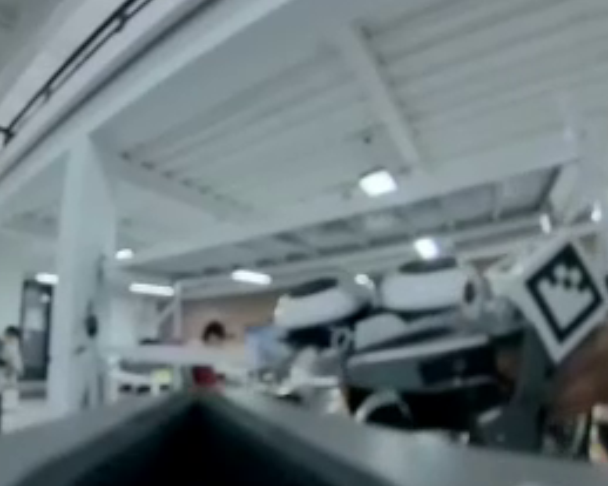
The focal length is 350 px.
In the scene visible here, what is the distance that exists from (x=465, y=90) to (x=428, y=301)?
6.131 feet

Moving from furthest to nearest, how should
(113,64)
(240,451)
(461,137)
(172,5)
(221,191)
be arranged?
(221,191), (461,137), (113,64), (172,5), (240,451)

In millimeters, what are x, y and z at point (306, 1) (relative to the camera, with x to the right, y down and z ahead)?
(56, -885, 1166)

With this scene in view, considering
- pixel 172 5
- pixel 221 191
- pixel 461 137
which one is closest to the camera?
pixel 172 5

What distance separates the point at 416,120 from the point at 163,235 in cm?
341.4

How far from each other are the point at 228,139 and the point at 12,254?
159.48 inches

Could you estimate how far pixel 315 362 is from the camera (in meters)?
0.918

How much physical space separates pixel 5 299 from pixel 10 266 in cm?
50.0

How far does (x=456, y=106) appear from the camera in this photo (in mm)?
2413

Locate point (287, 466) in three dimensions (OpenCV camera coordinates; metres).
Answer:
(-0.001, 0.052, 0.077)

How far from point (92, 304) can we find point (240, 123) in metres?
1.533

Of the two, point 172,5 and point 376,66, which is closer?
point 172,5

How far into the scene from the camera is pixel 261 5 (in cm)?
120.3

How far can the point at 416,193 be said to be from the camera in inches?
38.24

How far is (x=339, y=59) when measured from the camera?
1866 mm

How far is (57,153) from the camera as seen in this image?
1.845 metres

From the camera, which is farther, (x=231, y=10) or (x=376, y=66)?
(x=376, y=66)

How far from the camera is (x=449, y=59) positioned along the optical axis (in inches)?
77.08

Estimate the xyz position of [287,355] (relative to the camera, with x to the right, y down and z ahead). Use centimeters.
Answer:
(-3.8, 32.0, 99.7)

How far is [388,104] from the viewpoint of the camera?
1964mm

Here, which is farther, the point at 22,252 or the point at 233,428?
the point at 22,252

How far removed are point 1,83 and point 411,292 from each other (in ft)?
19.840

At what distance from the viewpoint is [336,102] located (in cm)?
224.3
